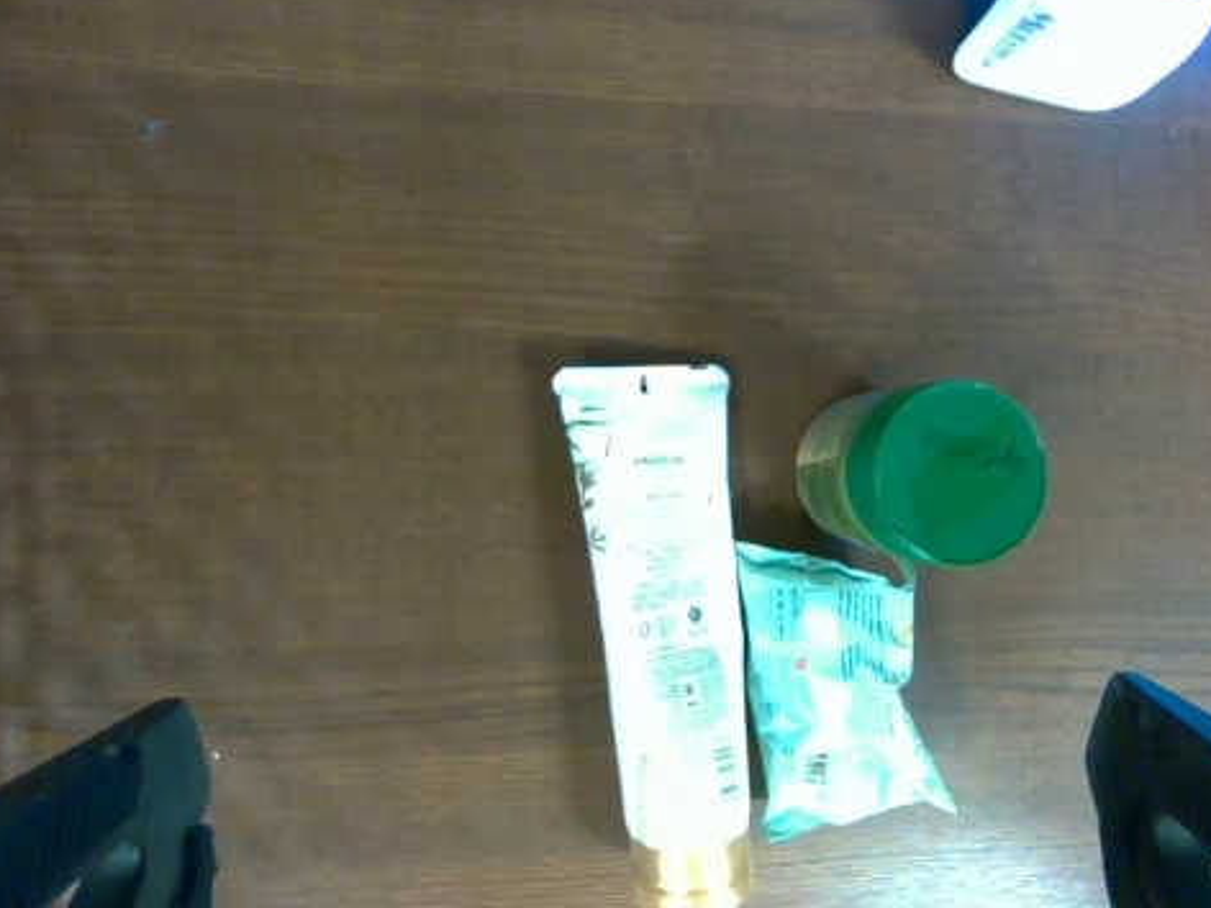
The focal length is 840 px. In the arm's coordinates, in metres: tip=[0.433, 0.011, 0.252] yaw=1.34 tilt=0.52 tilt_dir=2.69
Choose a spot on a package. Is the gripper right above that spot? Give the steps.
Package: at (827, 614)
Going straight down, the gripper lands at: (549, 558)
Offset right in the image ≈ 0.110 m
Offset up in the image ≈ -0.020 m
Image right, in the arm's axes = (cos(yaw), sin(yaw)) = (cos(1.34), sin(1.34)) = (0.229, 0.973)
Image up, in the arm's axes = (-sin(yaw), cos(yaw)) = (-0.973, 0.229)
Move = offset right × image right + offset up × image up = 0.110 × (0.229, 0.973) + (-0.020) × (-0.973, 0.229) = (0.045, 0.102) m
Target = tip + move = (0.433, 0.011) + (0.045, 0.102) = (0.478, 0.113) m
Length of the move = √(0.045² + 0.102²) = 0.111 m
Lined up (within 0.02 m)? 0.111 ≥ 0.02, so no
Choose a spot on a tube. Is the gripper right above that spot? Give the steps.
Tube: at (645, 411)
Going straight down, the gripper lands at: (549, 558)
Offset right in the image ≈ 0.037 m
Offset up in the image ≈ 0.061 m
Image right, in the arm's axes = (cos(yaw), sin(yaw)) = (cos(1.34), sin(1.34)) = (0.229, 0.973)
Image up, in the arm's axes = (-sin(yaw), cos(yaw)) = (-0.973, 0.229)
Move = offset right × image right + offset up × image up = 0.037 × (0.229, 0.973) + 0.061 × (-0.973, 0.229) = (-0.051, 0.050) m
Target = tip + move = (0.433, 0.011) + (-0.051, 0.050) = (0.382, 0.061) m
Length of the move = √((-0.051)² + 0.050²) = 0.071 m
Lined up (within 0.02 m)? 0.071 ≥ 0.02, so no
